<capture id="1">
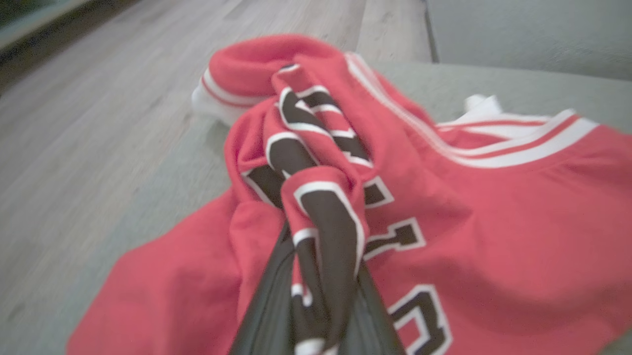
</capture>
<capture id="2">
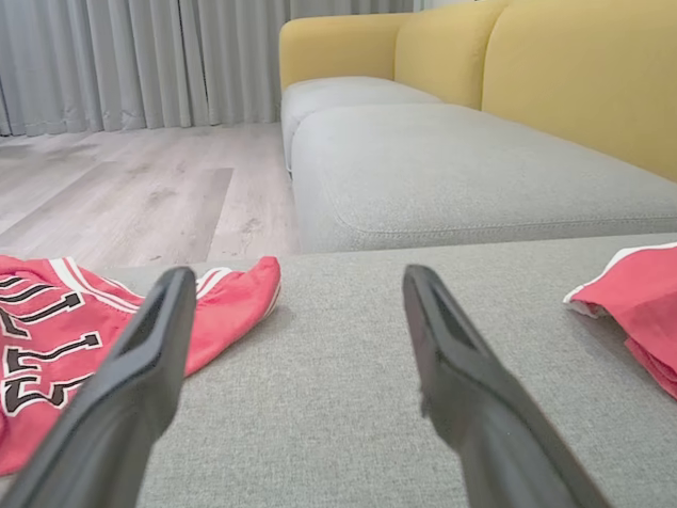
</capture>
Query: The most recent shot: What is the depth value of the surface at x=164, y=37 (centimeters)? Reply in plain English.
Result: The surface at x=164, y=37 lies at roughly 346.8 centimeters from the camera.
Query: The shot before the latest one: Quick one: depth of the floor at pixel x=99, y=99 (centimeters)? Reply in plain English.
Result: The camera is separated from the floor at pixel x=99, y=99 by 83.3 centimeters.
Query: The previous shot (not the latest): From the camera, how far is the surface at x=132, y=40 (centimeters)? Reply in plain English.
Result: The distance between the lens and the surface at x=132, y=40 is 106.2 centimeters.
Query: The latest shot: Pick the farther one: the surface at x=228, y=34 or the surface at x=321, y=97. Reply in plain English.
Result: Of the surface at x=228, y=34 and the surface at x=321, y=97, the more distant from the viewpoint is the surface at x=228, y=34.
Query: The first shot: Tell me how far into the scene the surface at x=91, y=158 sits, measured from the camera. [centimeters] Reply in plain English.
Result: Seen from the camera, the surface at x=91, y=158 lies at a depth of 68.2 centimeters.
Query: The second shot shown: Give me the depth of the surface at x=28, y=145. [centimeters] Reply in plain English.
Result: The depth of the surface at x=28, y=145 is 318.8 centimeters.
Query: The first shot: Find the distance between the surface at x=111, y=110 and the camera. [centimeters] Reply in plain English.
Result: The camera sees the surface at x=111, y=110 at a depth of 79.6 centimeters.
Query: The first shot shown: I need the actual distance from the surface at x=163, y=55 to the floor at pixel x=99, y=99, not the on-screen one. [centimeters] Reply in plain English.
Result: The segment joining the surface at x=163, y=55 and the floor at pixel x=99, y=99 has a length of 30.8 centimeters.
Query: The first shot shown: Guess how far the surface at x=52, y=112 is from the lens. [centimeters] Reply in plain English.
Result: The range from the camera to the surface at x=52, y=112 is 80.4 centimeters.
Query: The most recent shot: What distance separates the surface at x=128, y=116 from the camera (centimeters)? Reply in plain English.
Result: The surface at x=128, y=116 sits 362.6 centimeters from the camera.
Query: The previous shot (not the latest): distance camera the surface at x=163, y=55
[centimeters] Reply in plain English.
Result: The camera depth at the surface at x=163, y=55 is 97.5 centimeters.
